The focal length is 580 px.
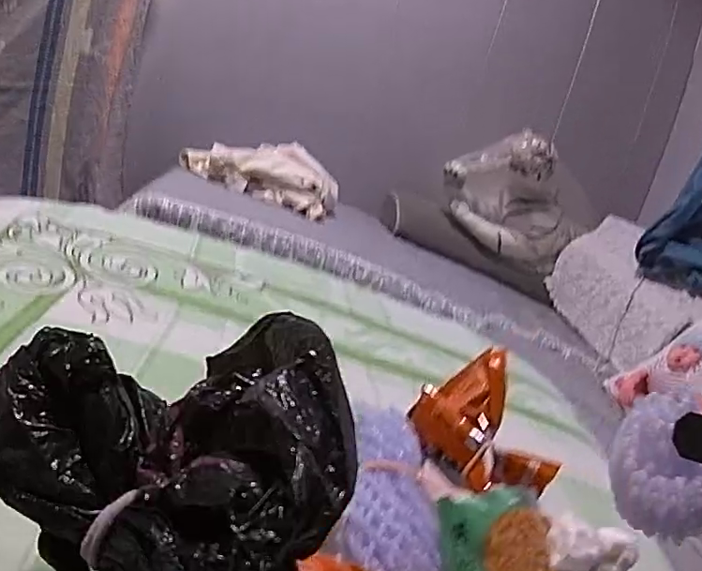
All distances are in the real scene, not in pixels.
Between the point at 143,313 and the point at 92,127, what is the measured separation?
1529 mm

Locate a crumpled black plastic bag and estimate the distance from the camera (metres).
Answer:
(215,438), 0.142 metres

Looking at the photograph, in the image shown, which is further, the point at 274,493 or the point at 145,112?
the point at 145,112

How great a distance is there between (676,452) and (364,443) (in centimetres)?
17.9

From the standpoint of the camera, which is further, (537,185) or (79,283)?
(537,185)

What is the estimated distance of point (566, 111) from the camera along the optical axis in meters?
2.371

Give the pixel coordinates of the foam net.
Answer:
[660,475]

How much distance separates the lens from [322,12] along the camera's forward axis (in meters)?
2.141

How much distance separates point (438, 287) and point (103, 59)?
1.235 meters

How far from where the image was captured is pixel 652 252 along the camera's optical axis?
5.979 ft

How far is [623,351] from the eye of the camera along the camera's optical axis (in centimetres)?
176.9

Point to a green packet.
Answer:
(472, 541)

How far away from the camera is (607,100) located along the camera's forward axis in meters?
2.377

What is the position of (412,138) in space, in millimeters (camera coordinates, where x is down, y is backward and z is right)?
(-610, -2327, 271)

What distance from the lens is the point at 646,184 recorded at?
8.235 ft

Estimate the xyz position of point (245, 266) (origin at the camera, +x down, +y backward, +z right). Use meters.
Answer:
(-0.020, -0.596, -0.109)

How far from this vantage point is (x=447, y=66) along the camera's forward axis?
2260mm

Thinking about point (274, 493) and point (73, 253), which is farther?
point (73, 253)

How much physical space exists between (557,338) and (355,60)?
1294 mm

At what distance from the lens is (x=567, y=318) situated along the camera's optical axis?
212.8 centimetres
